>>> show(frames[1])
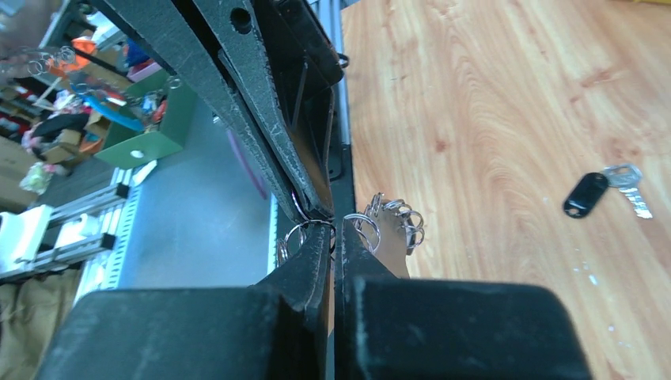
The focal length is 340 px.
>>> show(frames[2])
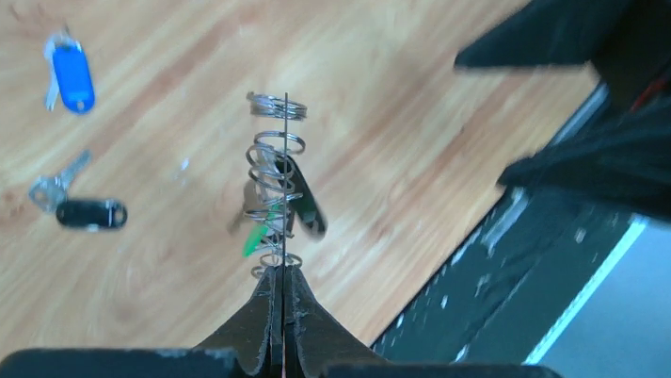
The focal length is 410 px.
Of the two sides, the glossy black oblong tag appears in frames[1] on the right.
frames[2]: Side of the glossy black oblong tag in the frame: left.
